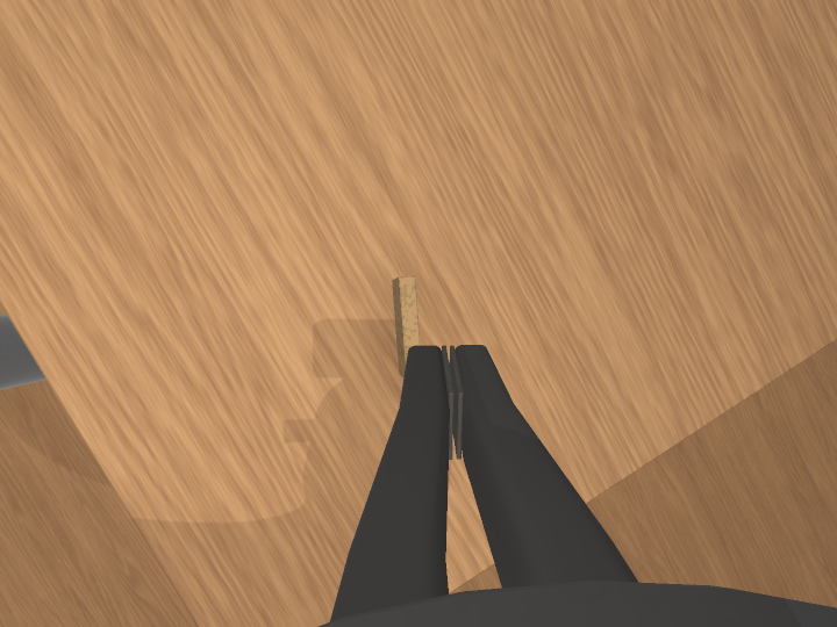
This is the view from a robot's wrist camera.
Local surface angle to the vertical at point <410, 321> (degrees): 89°
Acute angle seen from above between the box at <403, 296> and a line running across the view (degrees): 86°
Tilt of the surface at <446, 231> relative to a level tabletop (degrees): 0°
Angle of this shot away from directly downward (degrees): 10°
